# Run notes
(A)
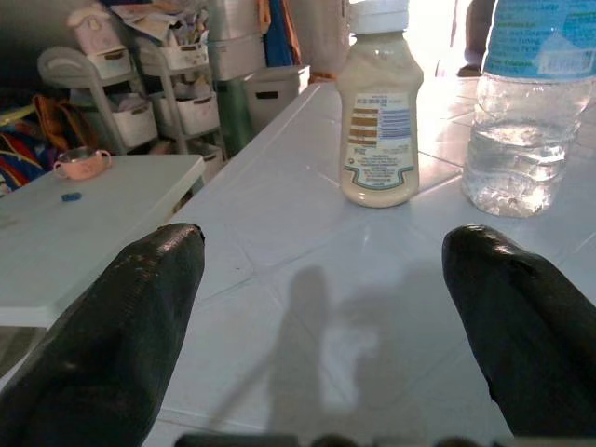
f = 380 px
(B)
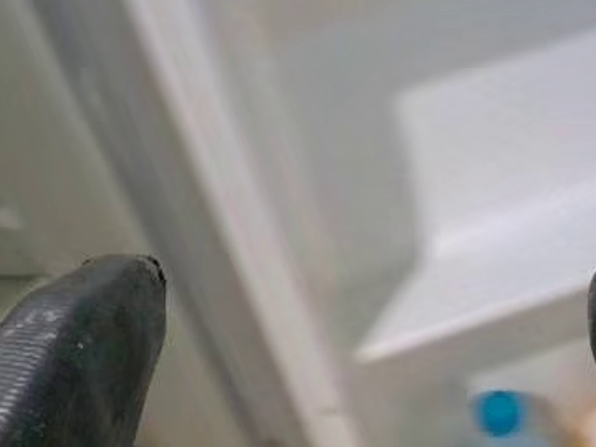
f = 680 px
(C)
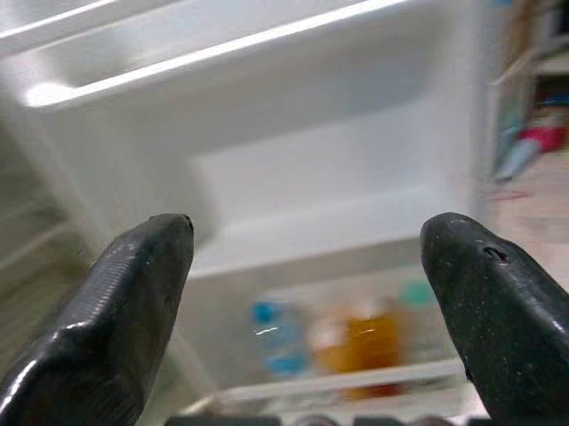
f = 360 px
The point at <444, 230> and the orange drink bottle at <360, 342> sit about 43.8 centimeters from each other.
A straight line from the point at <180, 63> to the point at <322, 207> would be 21.8 centimeters long.
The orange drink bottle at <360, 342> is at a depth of 49.0 centimeters.
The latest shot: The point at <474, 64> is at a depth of 26.9 centimeters.
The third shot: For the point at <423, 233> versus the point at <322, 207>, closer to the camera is the point at <423, 233>.
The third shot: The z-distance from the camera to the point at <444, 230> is 9.2 centimeters.
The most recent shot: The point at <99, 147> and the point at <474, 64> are 33.0 centimeters apart.
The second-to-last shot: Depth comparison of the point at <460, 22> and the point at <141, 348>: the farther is the point at <460, 22>.
